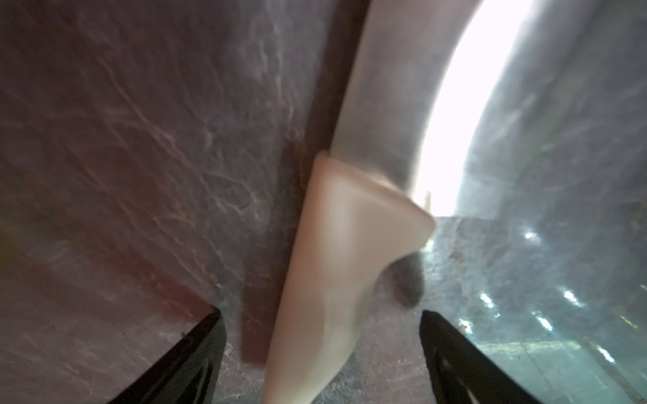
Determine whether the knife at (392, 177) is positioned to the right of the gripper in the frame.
yes

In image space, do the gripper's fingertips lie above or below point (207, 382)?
above

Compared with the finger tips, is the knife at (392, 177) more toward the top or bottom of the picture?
top

